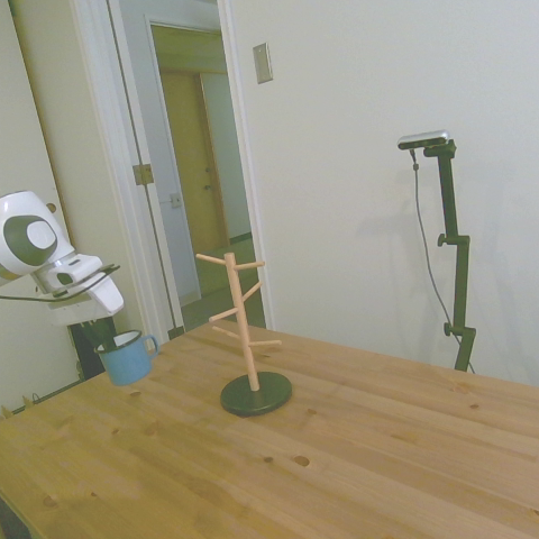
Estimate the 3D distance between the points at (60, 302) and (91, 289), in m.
0.122
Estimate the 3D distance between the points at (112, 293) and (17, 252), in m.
0.169
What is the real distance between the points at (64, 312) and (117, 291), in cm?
13.4
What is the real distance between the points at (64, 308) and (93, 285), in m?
0.119
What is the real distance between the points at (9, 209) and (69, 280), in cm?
14.4
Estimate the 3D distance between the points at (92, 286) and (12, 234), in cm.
14.9
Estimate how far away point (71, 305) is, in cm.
82.4
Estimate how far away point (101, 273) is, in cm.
79.1
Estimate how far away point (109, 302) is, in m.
0.779
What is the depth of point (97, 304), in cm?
78.8
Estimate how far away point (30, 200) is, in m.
0.756
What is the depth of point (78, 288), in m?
0.772
